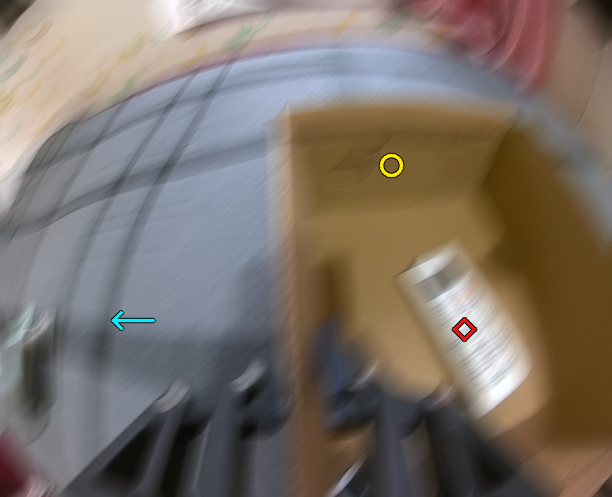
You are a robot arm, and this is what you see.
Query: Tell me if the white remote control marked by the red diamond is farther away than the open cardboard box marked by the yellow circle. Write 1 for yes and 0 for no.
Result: 0
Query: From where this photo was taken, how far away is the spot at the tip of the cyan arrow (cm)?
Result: Approximately 21.3cm.
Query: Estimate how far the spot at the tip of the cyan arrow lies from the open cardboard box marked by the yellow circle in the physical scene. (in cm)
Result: Approximately 32.8cm.
